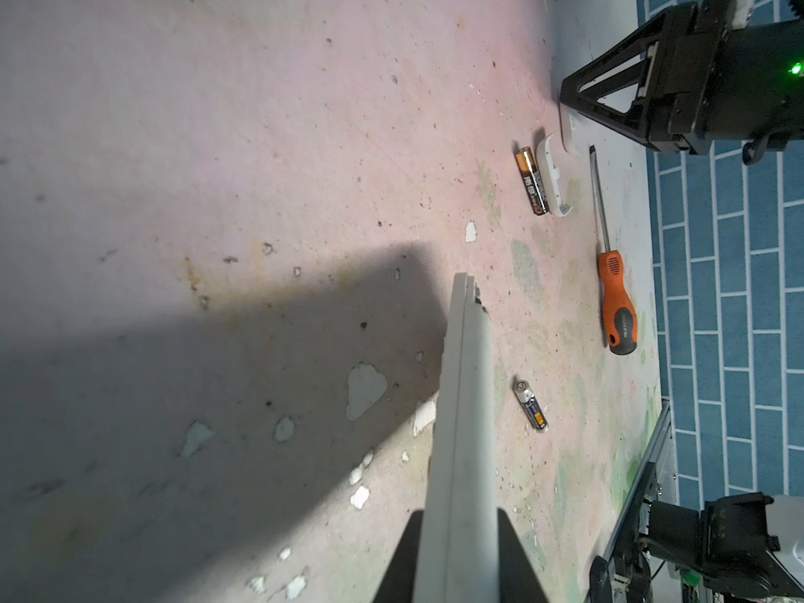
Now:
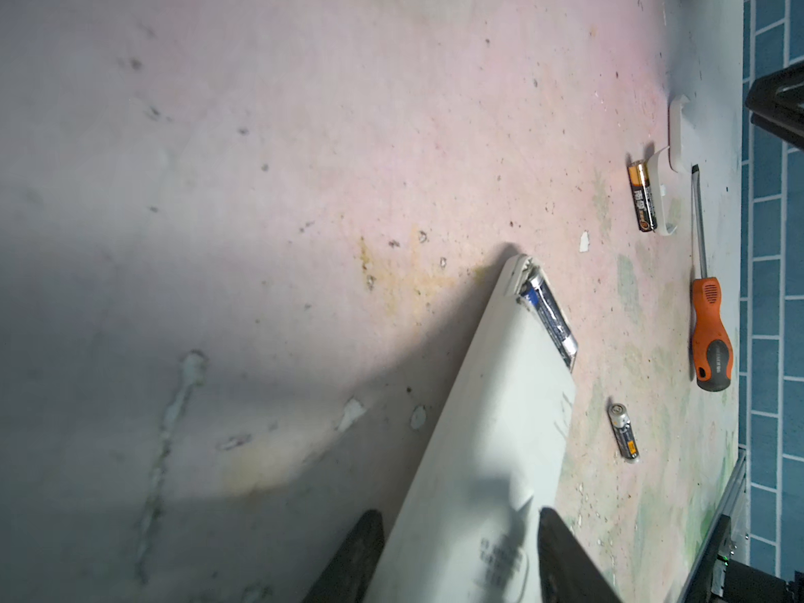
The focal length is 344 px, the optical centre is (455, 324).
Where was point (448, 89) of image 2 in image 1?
[283, 94]
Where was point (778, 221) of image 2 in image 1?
[680, 191]
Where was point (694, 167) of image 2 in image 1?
[591, 148]
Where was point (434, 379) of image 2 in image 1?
[298, 388]
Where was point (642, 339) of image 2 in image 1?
[547, 316]
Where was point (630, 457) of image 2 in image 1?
[539, 427]
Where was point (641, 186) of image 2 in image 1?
[529, 172]
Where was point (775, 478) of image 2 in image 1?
[693, 422]
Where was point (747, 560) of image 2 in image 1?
[676, 497]
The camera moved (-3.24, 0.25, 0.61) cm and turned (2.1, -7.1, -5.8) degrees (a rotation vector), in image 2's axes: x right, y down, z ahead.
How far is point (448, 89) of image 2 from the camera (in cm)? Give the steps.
In image 1: (283, 94)
Lens distortion: small, but non-square pixels can throw off triangulation
Estimated depth ~ 11.5 cm
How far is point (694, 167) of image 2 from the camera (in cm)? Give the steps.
In image 1: (591, 148)
Lens distortion: small, but non-square pixels can throw off triangulation
Estimated depth ~ 33.3 cm
